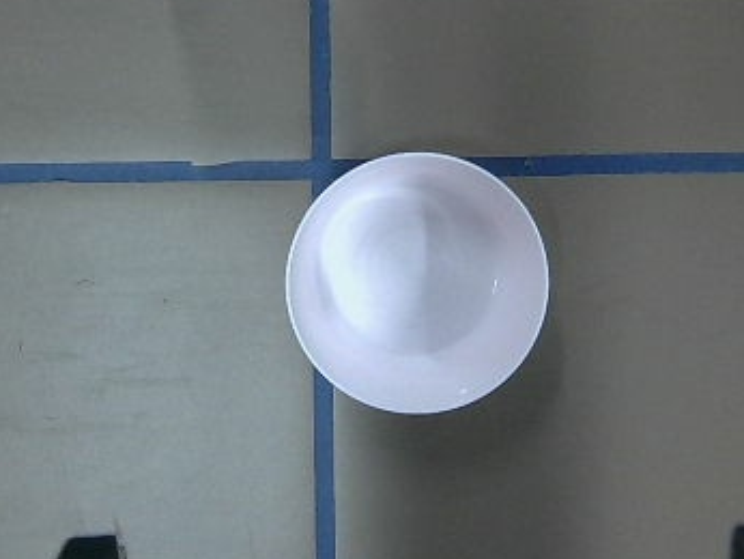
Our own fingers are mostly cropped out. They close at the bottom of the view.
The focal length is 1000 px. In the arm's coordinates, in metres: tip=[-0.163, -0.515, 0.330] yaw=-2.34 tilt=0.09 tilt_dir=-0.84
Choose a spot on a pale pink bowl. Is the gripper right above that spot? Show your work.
Pale pink bowl: at (416, 284)
Going straight down, the gripper lands at: (368, 295)
Error right in the picture ≈ 0.023 m
Error up in the picture ≈ 0.005 m
Picture right, in the arm's axes = (cos(yaw), sin(yaw)) = (cos(-2.34), sin(-2.34)) = (-0.696, -0.718)
Picture up, in the arm's axes = (-sin(yaw), cos(yaw)) = (0.718, -0.696)
Move = error right × picture right + error up × picture up = 0.023 × (-0.696, -0.718) + 0.005 × (0.718, -0.696) = (-0.012, -0.020) m
New position = tip + move = (-0.163, -0.515) + (-0.012, -0.020) = (-0.175, -0.535) m
Distance to move = √((-0.012)² + (-0.020)²) = 0.023 m
Lined up (within 0.02 m)? 0.023 ≥ 0.02, so no
